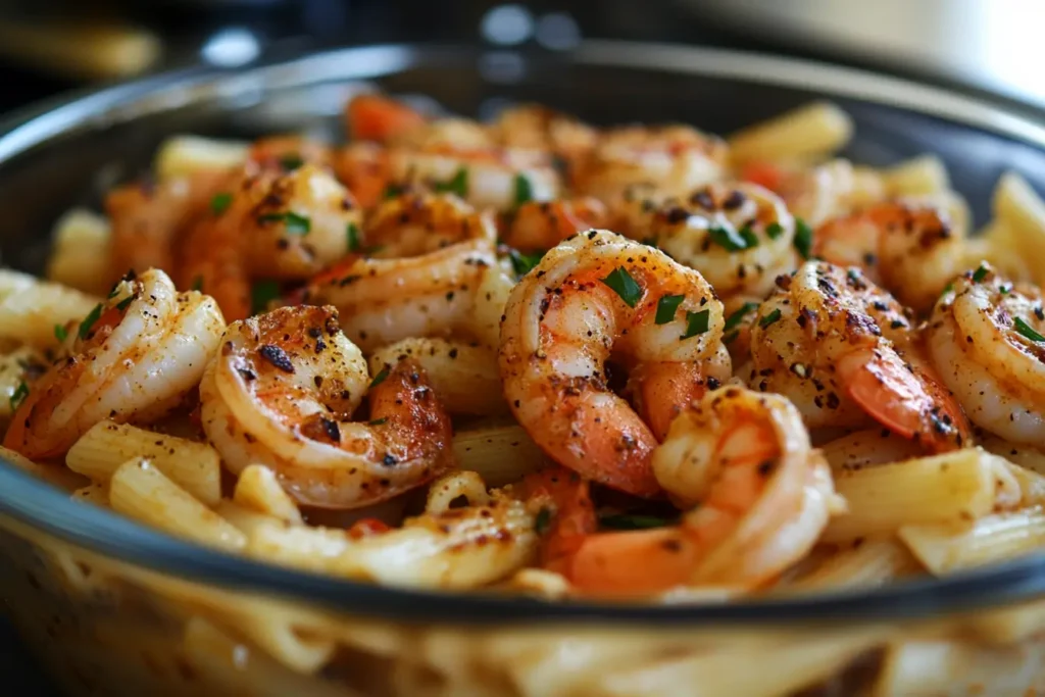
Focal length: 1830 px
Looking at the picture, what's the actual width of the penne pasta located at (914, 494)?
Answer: around 12 mm
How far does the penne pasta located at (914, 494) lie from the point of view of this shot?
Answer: around 348 mm
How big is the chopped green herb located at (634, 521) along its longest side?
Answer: around 15 mm
